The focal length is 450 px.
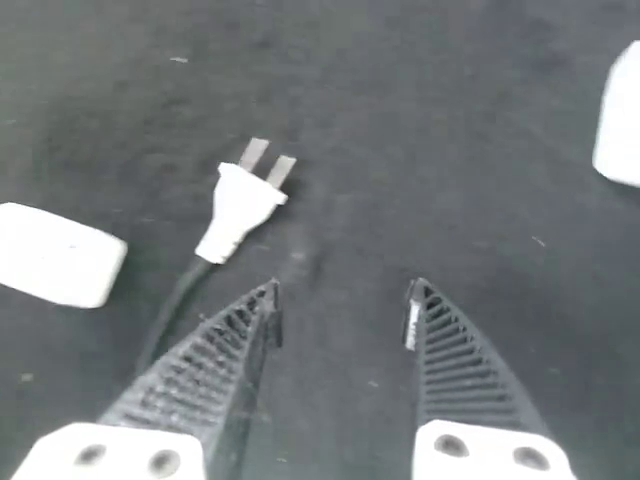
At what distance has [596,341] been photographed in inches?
6.40

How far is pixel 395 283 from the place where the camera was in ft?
0.567

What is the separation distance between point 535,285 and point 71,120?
7.94 inches

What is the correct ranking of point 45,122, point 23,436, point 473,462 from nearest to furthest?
point 473,462
point 23,436
point 45,122

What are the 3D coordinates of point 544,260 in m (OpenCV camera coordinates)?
(0.086, 0.010, 0.170)

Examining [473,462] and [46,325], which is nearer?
[473,462]

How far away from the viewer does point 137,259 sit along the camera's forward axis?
184 mm

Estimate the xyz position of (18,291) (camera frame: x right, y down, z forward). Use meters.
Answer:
(-0.120, 0.023, 0.185)

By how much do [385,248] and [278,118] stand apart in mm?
71

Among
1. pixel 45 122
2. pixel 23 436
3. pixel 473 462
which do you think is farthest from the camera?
pixel 45 122

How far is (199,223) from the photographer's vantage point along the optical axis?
0.605ft

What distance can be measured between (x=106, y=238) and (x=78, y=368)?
0.167 ft

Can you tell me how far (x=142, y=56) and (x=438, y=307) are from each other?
0.558 feet

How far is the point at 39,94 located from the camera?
0.203m

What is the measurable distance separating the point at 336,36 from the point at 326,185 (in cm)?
6.8

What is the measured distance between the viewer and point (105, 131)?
0.196 meters

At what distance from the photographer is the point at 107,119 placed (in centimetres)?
19.8

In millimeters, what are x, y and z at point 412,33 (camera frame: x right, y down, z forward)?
(42, -86, 195)

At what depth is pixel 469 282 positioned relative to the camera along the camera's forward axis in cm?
17.1

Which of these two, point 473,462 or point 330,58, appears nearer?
point 473,462

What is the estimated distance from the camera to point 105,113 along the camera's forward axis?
198mm

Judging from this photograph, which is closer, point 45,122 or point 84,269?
point 84,269

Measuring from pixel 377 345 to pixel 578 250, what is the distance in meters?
0.083
